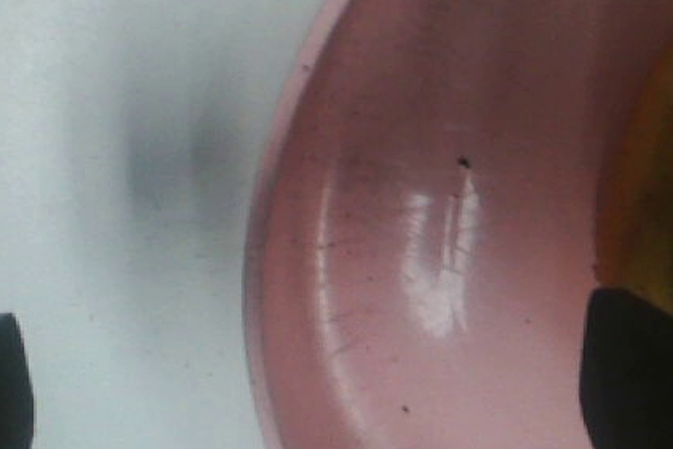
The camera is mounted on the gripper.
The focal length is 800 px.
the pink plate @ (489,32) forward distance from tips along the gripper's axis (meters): 0.039
